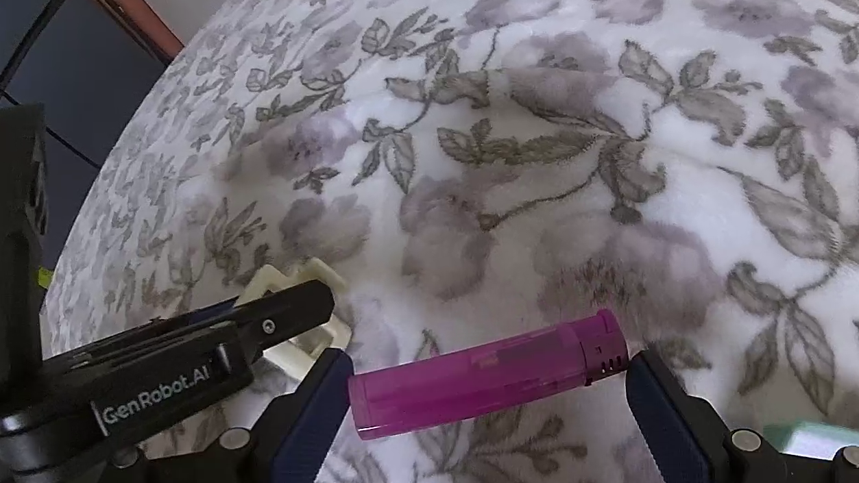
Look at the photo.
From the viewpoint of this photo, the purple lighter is 11cm away.
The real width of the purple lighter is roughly 2cm.
